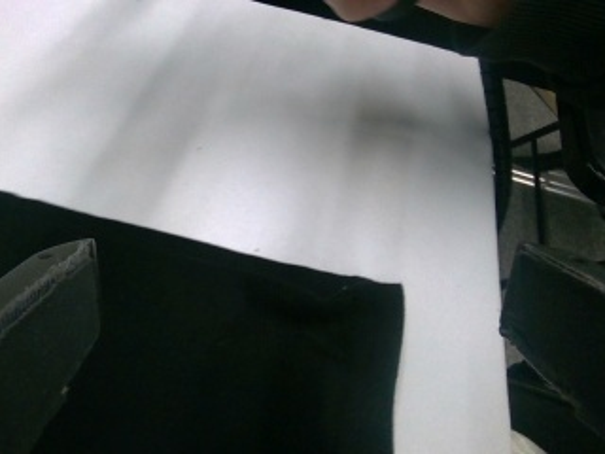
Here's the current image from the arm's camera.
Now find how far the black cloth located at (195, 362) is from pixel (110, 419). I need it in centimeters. 3.6 cm
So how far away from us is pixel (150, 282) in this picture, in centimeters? 17.2 cm
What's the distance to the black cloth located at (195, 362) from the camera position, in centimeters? 15.8 cm
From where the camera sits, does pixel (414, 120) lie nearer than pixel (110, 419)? no
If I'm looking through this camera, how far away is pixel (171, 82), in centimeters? 24.5 cm
